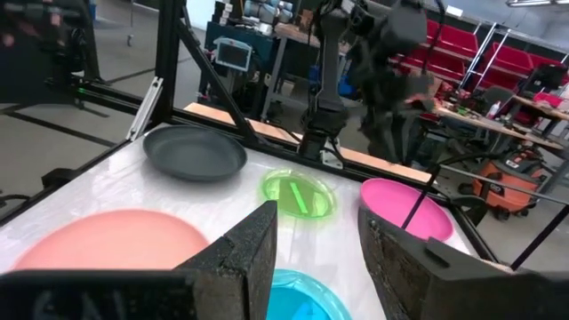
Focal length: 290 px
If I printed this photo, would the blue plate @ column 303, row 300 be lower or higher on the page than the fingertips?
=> lower
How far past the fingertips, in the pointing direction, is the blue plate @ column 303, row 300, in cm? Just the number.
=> 17.6
